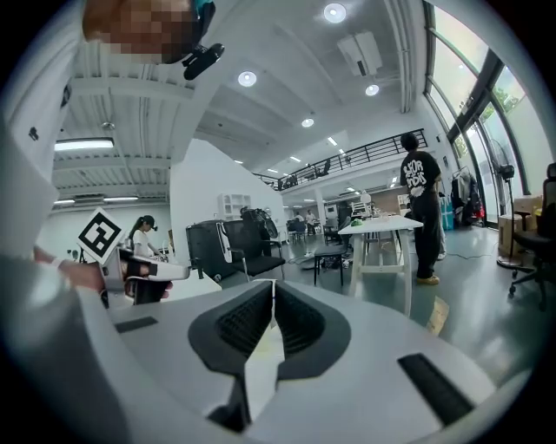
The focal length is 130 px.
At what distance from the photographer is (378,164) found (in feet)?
13.300

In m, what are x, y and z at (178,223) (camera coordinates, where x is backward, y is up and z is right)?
(-2.136, -0.090, -1.877)

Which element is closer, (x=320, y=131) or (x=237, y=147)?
(x=320, y=131)

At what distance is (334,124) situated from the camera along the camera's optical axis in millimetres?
4729

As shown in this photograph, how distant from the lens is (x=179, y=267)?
0.615 feet

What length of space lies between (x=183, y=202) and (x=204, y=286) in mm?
2175

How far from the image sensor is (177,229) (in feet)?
6.887

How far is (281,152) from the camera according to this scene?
6.685 meters

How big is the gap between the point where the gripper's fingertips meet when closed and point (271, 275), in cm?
220.6

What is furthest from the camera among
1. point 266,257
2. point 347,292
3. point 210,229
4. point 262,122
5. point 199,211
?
point 262,122

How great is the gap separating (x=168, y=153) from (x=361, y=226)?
135.24 inches

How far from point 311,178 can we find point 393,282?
5.843 m

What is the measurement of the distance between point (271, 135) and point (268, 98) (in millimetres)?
2163

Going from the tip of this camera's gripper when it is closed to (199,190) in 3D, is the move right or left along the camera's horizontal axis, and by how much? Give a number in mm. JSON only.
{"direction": "left", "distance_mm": 1820}

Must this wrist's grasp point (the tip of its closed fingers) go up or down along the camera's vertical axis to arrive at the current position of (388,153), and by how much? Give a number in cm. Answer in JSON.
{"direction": "up", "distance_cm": 252.7}

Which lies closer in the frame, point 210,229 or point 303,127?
point 210,229

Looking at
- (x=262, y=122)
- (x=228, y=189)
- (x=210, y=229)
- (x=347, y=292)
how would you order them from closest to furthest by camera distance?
(x=347, y=292) < (x=210, y=229) < (x=228, y=189) < (x=262, y=122)

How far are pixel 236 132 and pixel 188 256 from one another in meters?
5.970

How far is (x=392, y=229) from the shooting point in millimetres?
675

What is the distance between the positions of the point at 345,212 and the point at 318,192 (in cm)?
350.8

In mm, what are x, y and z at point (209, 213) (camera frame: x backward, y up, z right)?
(-2883, 113, -1600)

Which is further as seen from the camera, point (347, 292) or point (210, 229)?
point (210, 229)

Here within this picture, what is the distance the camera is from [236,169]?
3933 mm

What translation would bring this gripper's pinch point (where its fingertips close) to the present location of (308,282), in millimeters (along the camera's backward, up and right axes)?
(-1527, -804, 423)

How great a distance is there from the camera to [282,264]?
144.5 cm

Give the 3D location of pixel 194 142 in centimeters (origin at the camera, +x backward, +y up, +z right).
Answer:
(-282.2, 200.2, -219.8)

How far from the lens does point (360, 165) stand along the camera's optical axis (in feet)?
14.773
